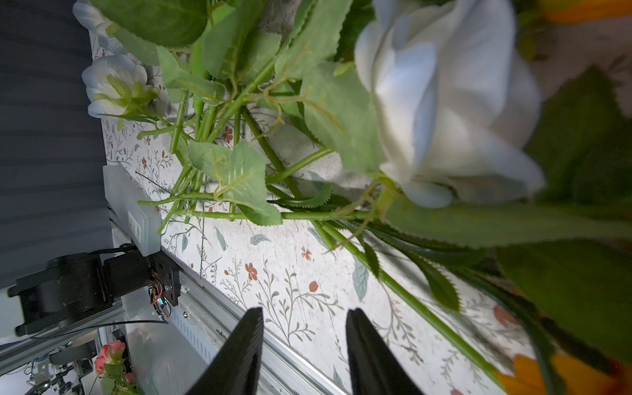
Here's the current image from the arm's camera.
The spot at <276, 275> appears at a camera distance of 207 mm.
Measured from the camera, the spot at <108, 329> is 735 mm away.
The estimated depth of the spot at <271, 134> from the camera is 187 mm.
